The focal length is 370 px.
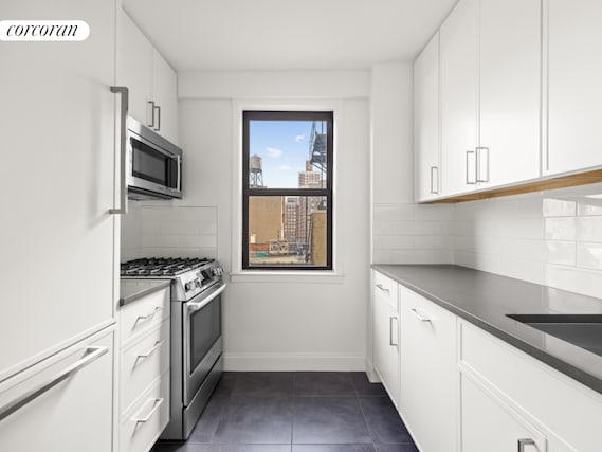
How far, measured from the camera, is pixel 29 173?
0.99 m

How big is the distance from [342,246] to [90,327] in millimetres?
2085

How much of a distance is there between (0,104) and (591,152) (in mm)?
1567

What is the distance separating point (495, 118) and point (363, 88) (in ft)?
5.10

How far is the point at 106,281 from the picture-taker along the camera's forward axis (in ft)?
4.67

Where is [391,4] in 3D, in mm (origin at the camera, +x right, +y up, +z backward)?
(511, 1239, -2082)

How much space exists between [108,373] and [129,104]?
4.70ft

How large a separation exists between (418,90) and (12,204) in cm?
254

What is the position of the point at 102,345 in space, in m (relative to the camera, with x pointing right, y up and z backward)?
(-0.72, -0.44, -1.39)

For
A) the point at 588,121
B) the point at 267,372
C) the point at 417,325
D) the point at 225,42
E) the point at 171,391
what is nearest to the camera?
the point at 588,121

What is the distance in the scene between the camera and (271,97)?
3.04 meters

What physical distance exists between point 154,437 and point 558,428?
1.82 m

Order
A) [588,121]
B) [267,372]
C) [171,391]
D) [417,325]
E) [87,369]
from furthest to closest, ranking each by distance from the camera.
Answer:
1. [267,372]
2. [171,391]
3. [417,325]
4. [87,369]
5. [588,121]

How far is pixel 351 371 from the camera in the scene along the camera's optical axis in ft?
9.95

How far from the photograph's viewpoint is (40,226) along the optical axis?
3.44 ft

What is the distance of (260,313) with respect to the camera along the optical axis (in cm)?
310

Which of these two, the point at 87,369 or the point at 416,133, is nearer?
the point at 87,369

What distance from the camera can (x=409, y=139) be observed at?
2851 millimetres

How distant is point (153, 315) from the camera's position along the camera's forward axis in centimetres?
193

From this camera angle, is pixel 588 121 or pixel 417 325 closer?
pixel 588 121

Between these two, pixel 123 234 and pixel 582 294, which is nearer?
pixel 582 294

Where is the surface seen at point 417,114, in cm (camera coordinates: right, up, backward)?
(86, 82, -273)

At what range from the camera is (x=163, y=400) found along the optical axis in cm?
203
